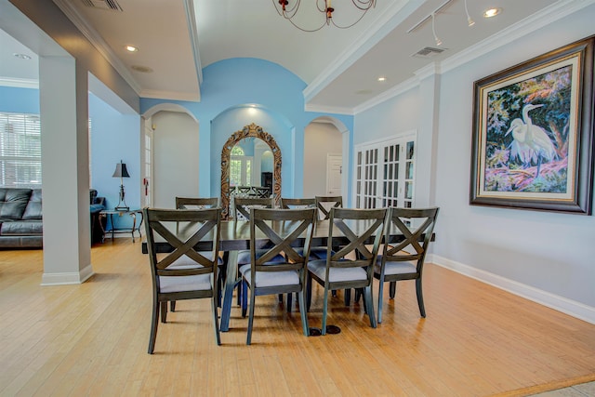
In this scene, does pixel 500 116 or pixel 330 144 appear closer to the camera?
pixel 500 116

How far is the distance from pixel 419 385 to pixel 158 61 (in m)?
4.66

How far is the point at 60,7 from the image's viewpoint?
8.92 ft

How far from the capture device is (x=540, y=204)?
111 inches

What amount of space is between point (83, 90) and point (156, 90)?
2329 millimetres

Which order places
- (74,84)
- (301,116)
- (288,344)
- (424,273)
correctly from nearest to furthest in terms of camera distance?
(288,344) < (74,84) < (424,273) < (301,116)

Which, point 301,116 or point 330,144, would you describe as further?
point 330,144

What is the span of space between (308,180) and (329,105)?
2.30 metres

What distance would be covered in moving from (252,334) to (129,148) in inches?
191

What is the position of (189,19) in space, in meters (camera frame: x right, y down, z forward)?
(-1.18, -1.94, 3.21)

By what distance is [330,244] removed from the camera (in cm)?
220

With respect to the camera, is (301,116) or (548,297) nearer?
(548,297)

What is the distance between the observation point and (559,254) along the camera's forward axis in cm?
273

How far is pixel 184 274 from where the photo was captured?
77.5 inches

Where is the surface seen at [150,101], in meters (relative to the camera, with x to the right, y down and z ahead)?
(-2.76, -1.81, 5.52)

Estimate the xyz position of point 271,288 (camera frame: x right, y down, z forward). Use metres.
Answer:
(-0.19, 0.65, 2.14)

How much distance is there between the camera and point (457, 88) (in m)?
3.88

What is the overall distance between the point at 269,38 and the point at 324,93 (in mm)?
1355

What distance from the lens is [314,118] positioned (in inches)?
249

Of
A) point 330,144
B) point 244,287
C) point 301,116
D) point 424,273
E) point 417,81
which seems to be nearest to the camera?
point 244,287

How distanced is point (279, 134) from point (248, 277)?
4.98 metres

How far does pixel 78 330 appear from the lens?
2.22 meters

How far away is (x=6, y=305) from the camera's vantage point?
262 cm
